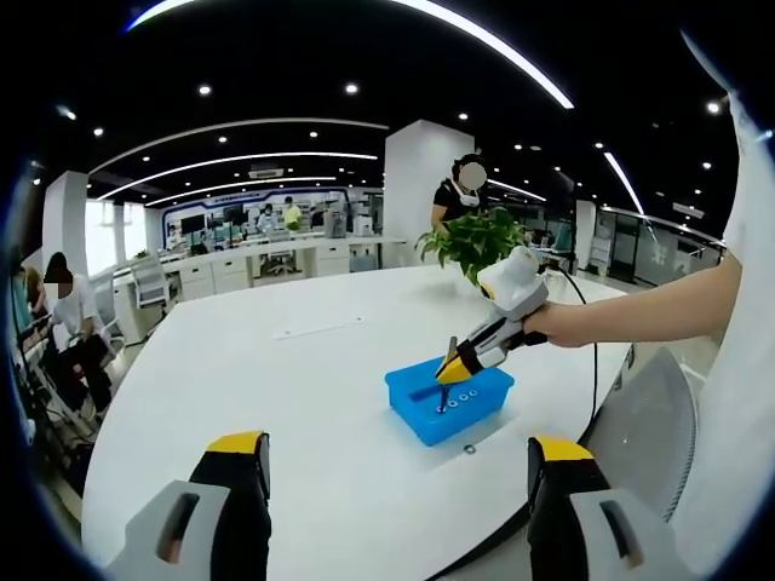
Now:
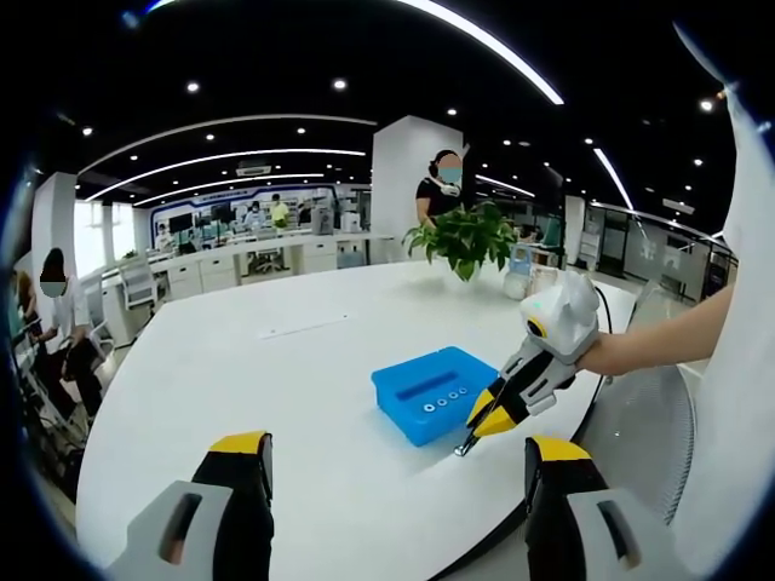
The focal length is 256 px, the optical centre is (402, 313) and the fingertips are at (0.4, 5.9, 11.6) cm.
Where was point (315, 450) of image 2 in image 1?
[326, 449]
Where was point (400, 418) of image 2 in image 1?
[412, 418]
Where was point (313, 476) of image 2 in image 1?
[323, 473]
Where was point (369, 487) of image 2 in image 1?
[380, 484]
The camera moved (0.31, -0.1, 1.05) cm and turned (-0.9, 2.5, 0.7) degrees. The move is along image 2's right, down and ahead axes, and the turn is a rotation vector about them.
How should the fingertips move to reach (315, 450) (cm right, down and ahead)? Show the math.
Match in image 1: (326, 449)
Lens distortion: too large to triangulate
Depth by eye ≈ 27.7 cm
Right of the camera ≈ -11.1 cm
Down from the camera ≈ 17.4 cm
Offset = (right, down, depth) - fingertips = (-11.1, 17.4, 27.7) - (0.4, 5.9, 11.6) = (-11.5, 11.5, 16.1) cm
If I closed now, would that point be between the fingertips? no
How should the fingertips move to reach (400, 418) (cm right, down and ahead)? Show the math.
Match in image 1: (412, 418)
Lens distortion: small
With the camera's turn undone = (412, 418) rotated by (0.9, -2.5, -0.7) degrees = (402, 413)
Disparity in y = 413 - 418 = -5 px, too small to triangulate
Depth by eye ≈ 30.3 cm
Right of the camera ≈ -0.3 cm
Down from the camera ≈ 13.2 cm
Offset = (right, down, depth) - fingertips = (-0.3, 13.2, 30.3) - (0.4, 5.9, 11.6) = (-0.7, 7.3, 18.7) cm
If I closed now, would that point be between the fingertips? no
